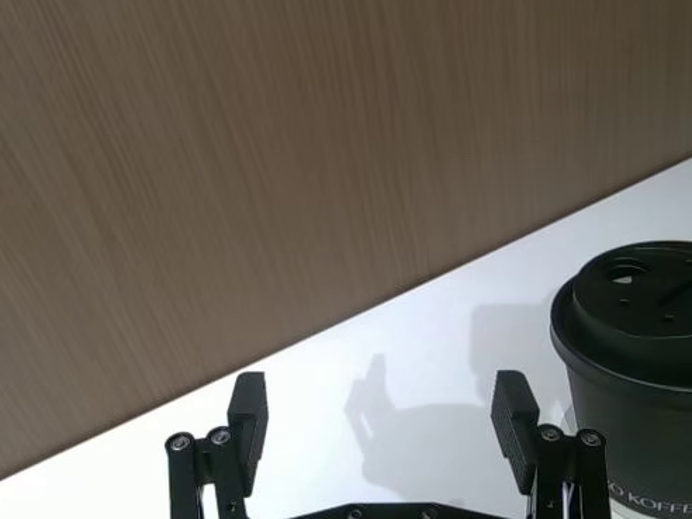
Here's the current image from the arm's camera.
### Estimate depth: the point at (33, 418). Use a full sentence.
In this image, the depth of the point at (33, 418) is roughly 13.9 in.

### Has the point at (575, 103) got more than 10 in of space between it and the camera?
yes

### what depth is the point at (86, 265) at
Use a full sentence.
Seen from the camera, the point at (86, 265) lies at a depth of 13.1 in.

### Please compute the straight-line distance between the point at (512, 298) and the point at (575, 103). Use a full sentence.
Going straight from the point at (512, 298) to the point at (575, 103) covers 7.1 in.

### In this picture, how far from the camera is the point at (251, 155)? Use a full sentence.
From the viewpoint of this photo, the point at (251, 155) is 13.9 in away.

